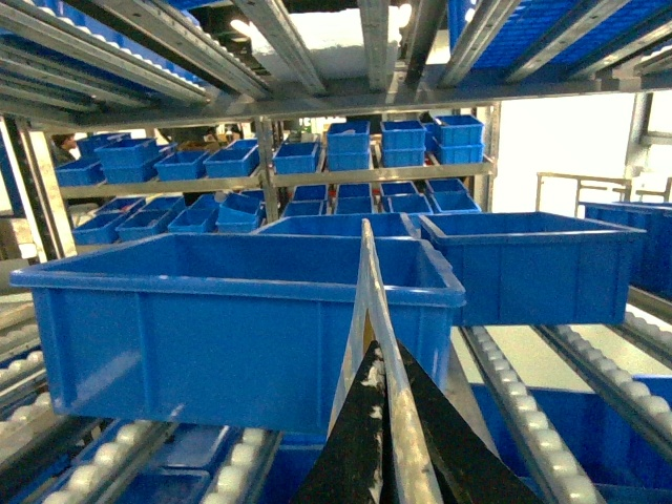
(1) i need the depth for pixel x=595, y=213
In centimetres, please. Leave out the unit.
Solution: 101.2
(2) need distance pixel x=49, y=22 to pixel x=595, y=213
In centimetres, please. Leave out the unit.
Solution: 110.4
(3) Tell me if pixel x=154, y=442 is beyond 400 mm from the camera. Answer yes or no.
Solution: yes
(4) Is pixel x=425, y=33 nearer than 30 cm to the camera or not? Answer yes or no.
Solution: no
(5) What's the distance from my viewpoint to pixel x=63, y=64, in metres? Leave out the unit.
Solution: 0.706
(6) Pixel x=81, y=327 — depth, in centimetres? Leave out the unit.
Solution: 43.1
